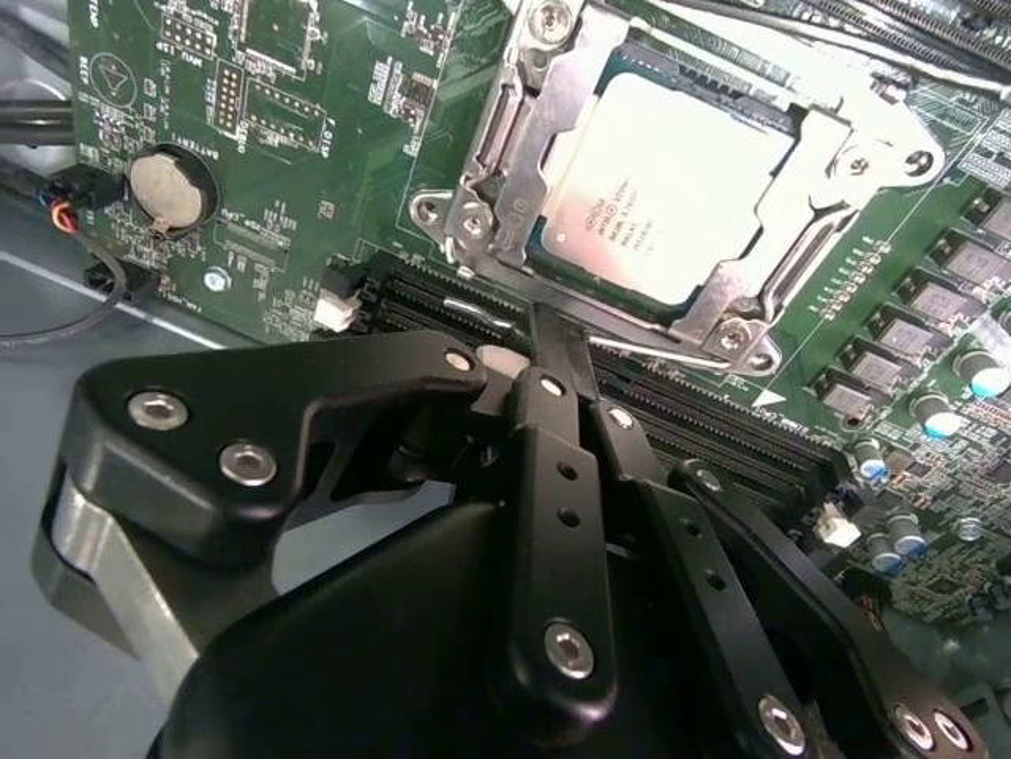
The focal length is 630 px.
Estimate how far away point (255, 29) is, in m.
0.143
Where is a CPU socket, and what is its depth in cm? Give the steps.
Pixel: (654, 188)
Opposite edges: (493, 85), (825, 253)
Size in pixels = √((825 − 493)² + (253 − 85)²) = 372 px
Actual size ≈ 8.4 cm
Distance = focal length × actual size ÷ size in pixels = 630 × 8.4 ÷ 372 = 14.2 cm
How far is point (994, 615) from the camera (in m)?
0.195
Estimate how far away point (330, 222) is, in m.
0.167
